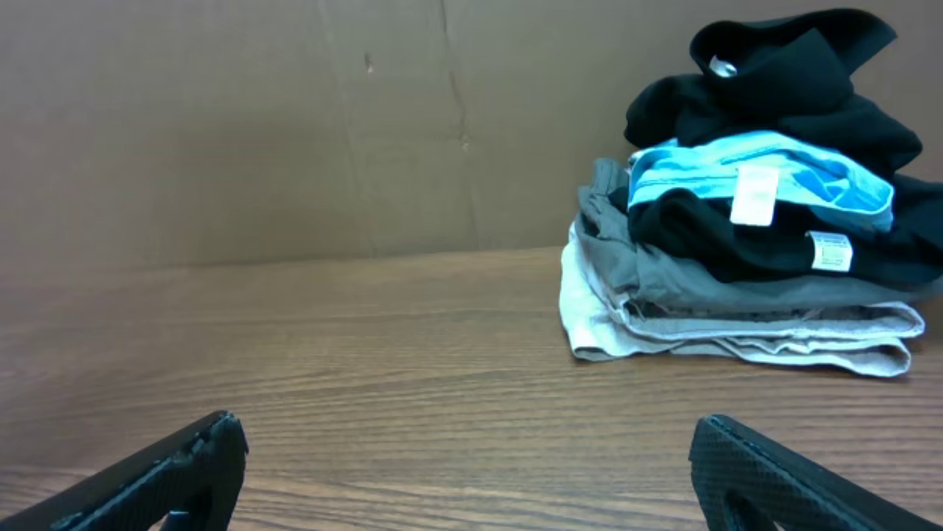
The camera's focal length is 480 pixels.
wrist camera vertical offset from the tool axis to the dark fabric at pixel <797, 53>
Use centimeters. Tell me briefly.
Roughly 6.6 centimeters up.
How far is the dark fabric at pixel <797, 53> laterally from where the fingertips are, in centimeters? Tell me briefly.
26.3 centimeters to the right or so.
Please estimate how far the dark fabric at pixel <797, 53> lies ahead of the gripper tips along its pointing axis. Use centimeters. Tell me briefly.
Around 34.6 centimeters forward.
